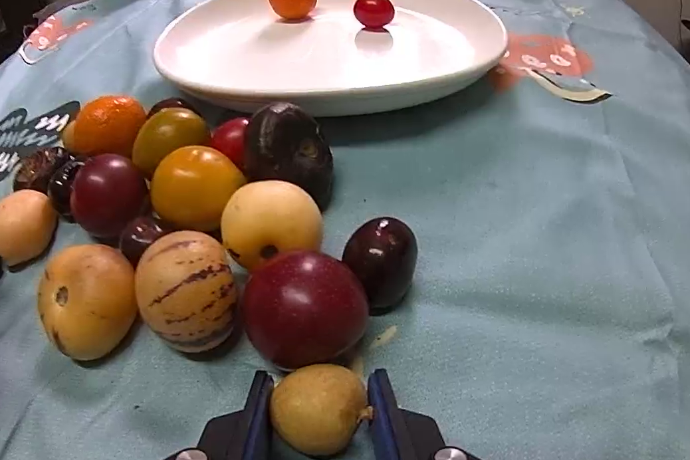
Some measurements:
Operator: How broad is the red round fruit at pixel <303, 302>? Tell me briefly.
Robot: Just about 38 millimetres.
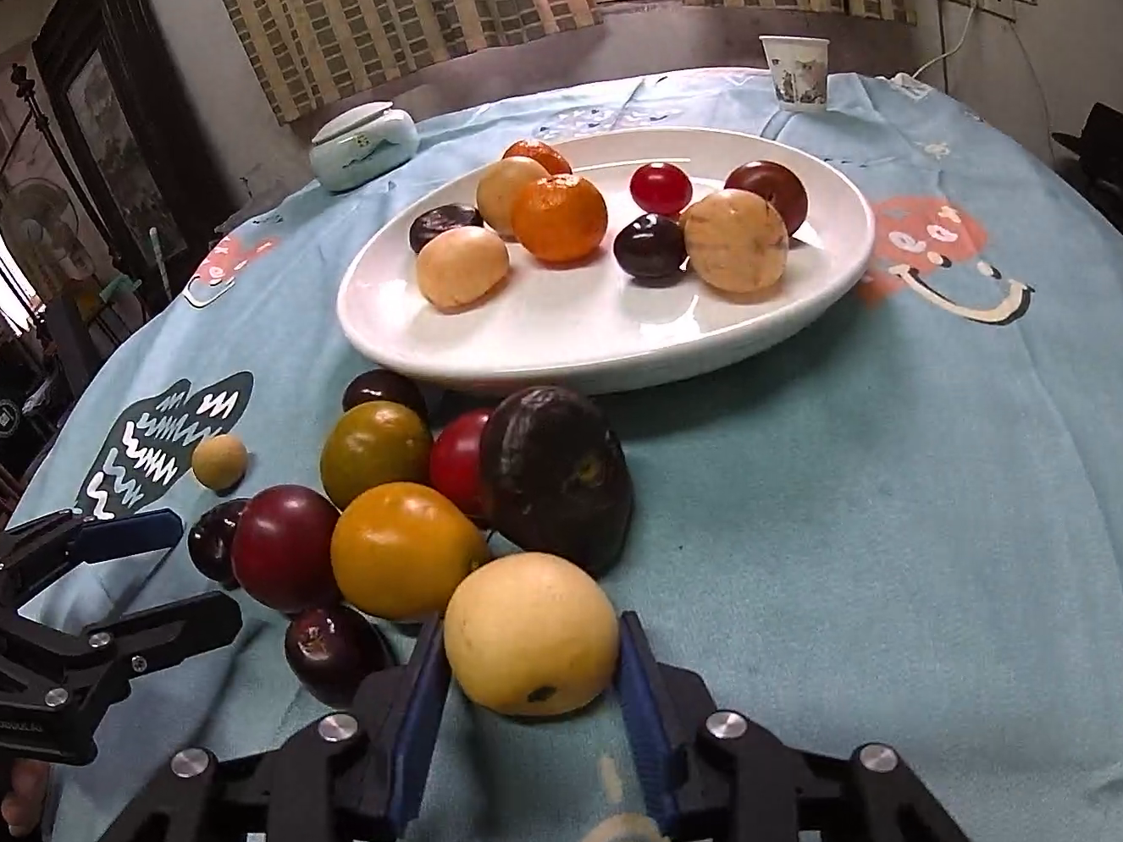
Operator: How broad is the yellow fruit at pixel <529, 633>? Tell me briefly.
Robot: Just about 37 millimetres.
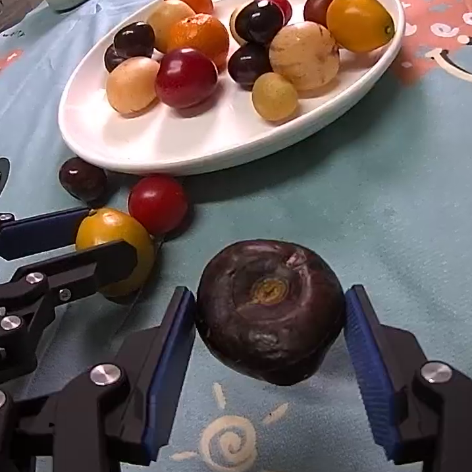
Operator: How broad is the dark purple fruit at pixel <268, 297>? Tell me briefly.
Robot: Just about 44 millimetres.
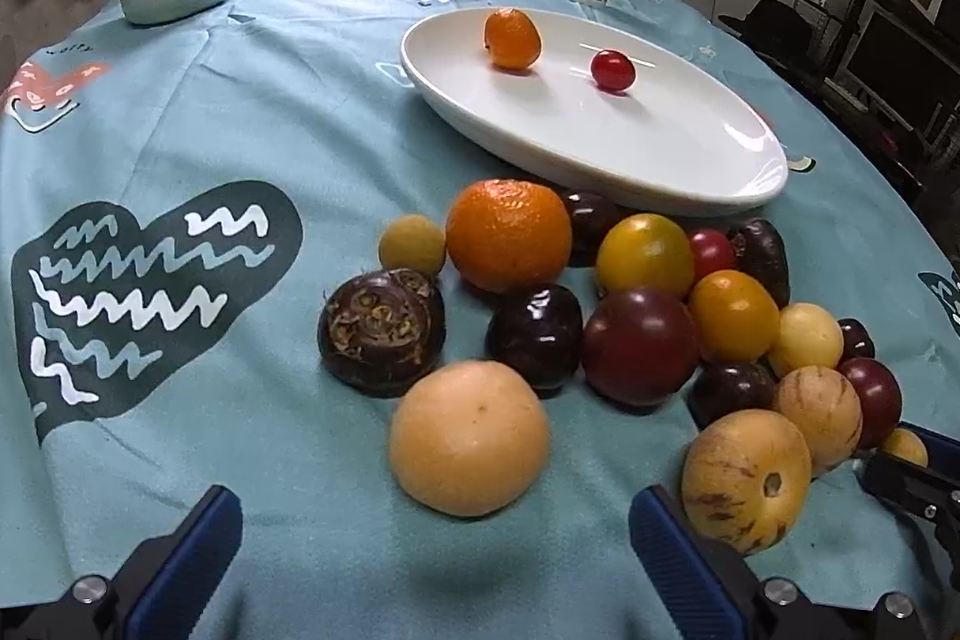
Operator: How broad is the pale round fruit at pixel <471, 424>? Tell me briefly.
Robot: Just about 44 millimetres.
